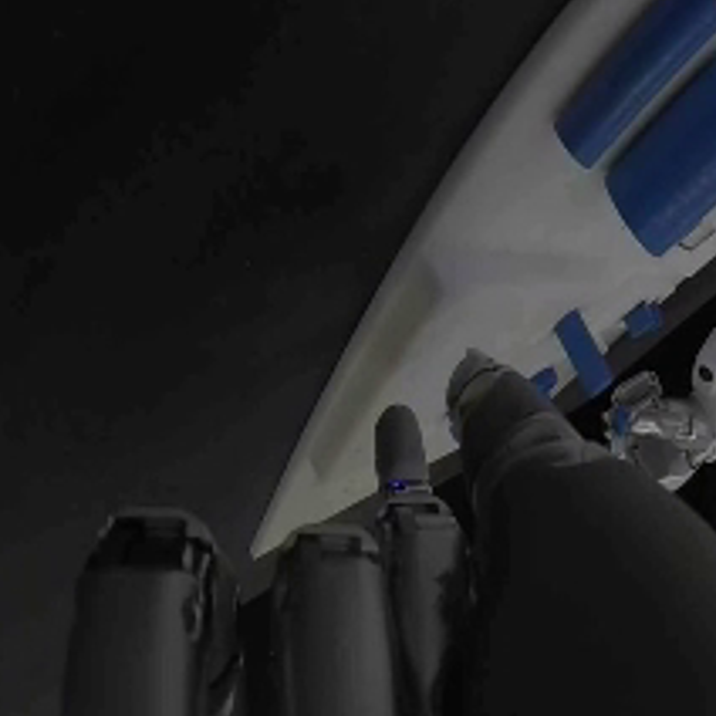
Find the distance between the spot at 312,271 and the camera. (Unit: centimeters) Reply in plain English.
I'd estimate 13.5 centimetres.
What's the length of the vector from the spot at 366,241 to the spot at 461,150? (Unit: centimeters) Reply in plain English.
approx 3.4 centimetres
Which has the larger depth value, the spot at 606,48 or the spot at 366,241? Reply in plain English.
The spot at 366,241 is further away.
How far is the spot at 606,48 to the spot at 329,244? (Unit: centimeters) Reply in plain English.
About 8.3 centimetres, straight-line.
